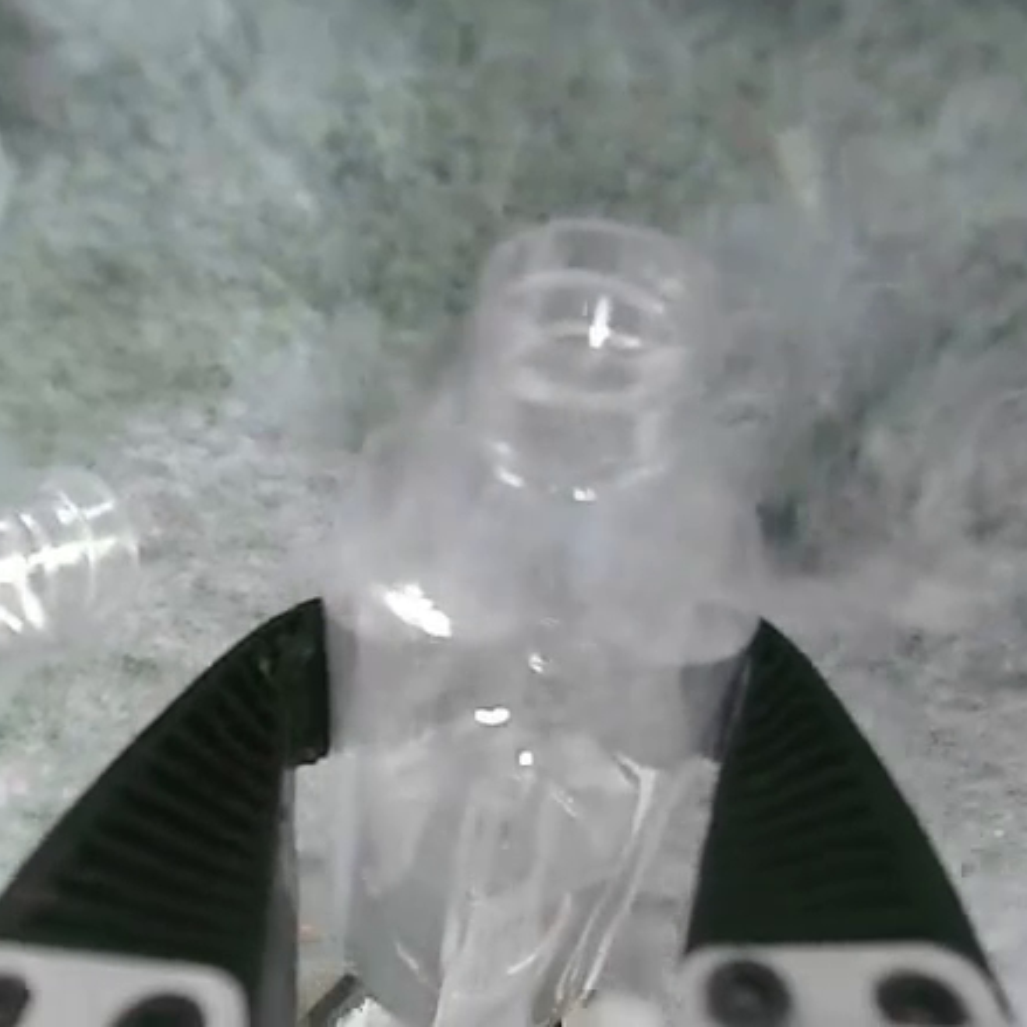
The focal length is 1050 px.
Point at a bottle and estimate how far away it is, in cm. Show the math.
Location: (546, 548)
Edge pixels: (331, 623), (752, 623)
Apparent size = 752 - 331 = 421 px
Physical size ≈ 4.9 cm
Depth = focal length · physical size / apparent size = 1050 · 4.9 / 421 = 12.2 cm
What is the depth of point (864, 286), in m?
0.104
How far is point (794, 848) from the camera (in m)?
0.092
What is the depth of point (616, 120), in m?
0.093
